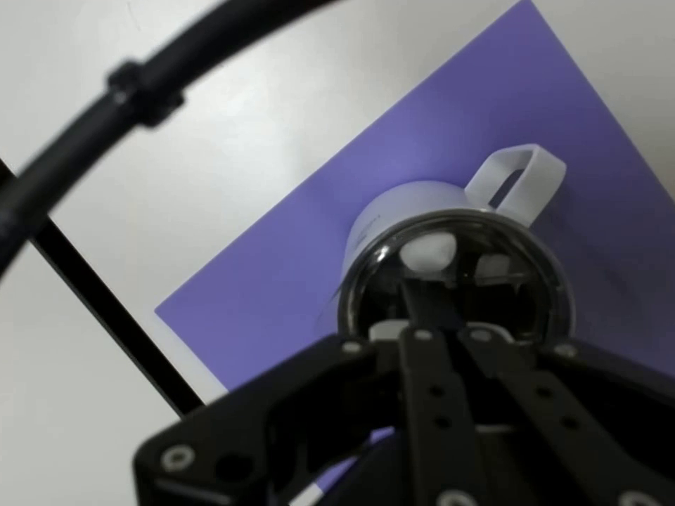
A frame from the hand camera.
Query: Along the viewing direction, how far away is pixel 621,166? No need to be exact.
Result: ~26 centimetres.
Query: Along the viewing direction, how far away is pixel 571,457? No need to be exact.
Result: ~8 centimetres.
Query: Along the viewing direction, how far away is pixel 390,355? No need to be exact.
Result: ~13 centimetres.
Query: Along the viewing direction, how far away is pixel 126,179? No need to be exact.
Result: ~28 centimetres.
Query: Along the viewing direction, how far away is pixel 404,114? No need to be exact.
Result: ~26 centimetres.
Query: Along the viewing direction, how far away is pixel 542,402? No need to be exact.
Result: ~9 centimetres.
